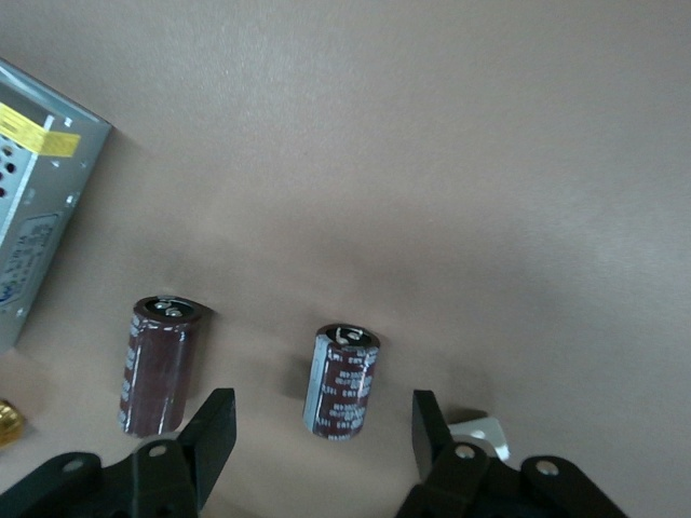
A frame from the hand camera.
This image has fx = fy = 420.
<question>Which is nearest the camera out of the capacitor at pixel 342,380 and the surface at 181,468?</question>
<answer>The surface at 181,468.</answer>
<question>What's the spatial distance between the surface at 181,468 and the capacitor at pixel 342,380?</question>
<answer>About 93 millimetres.</answer>
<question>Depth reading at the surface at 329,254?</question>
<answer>About 201 millimetres.</answer>
